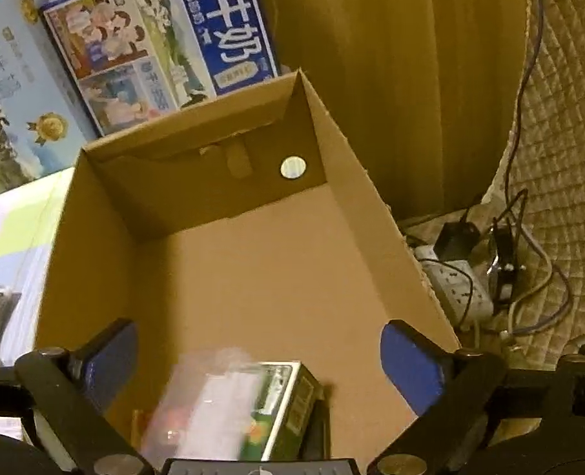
farthest of pixel 443,204 and pixel 60,16:
pixel 443,204
the open cardboard box @ 81,256 distance from lens:
343 mm
farther one between the green-and-white packet @ 279,404 and pixel 169,11:
pixel 169,11
pixel 153,126 z distance from camera:
402 mm
